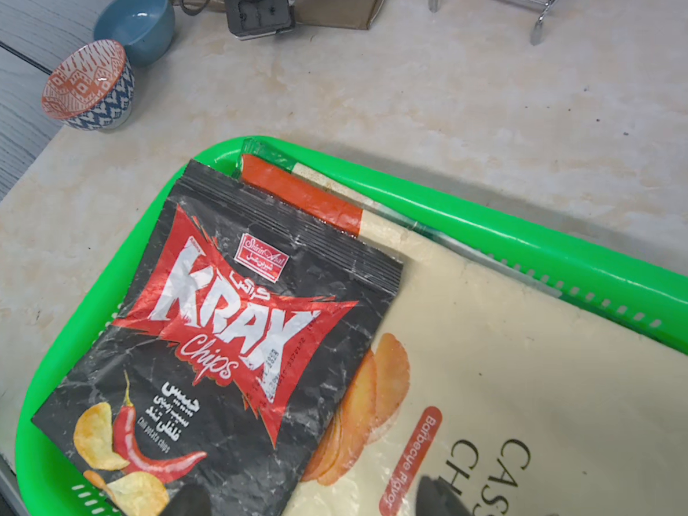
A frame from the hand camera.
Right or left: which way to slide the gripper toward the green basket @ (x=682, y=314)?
From what I can see, right.
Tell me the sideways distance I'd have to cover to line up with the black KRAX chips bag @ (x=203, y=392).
6.4 cm to the left, roughly.
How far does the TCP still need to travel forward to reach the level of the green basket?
Roughly 8.8 cm.
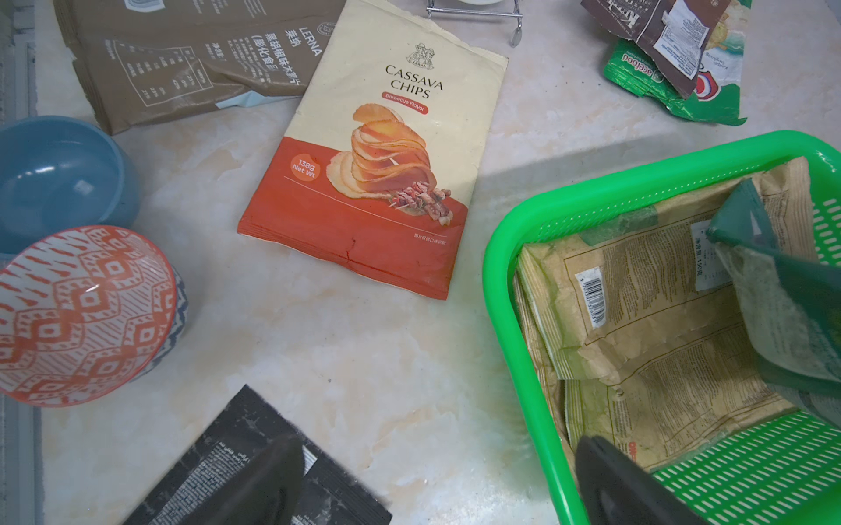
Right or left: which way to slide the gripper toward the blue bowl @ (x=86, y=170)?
From what I can see, left.
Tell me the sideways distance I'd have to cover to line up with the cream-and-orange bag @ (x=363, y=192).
6.3 cm to the left, roughly.
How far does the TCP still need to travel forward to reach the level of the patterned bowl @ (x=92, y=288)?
Roughly 11.3 cm.
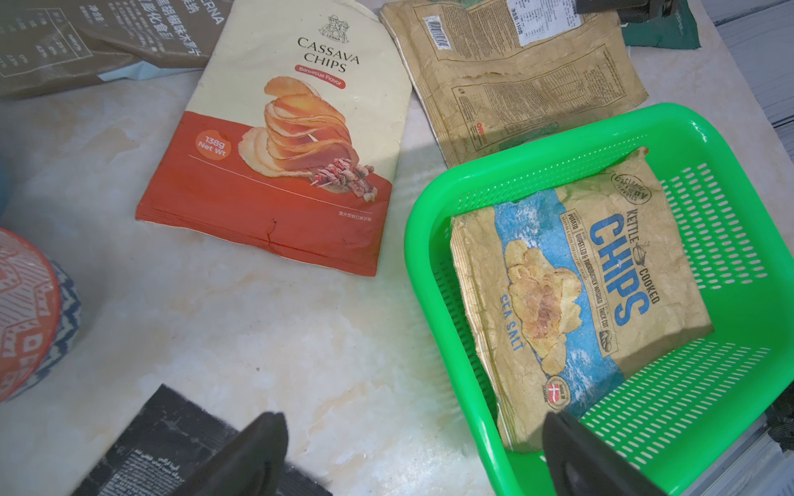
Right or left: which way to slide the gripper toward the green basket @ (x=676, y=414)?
From what I can see, right.
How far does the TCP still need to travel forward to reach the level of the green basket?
Roughly 9.2 cm.
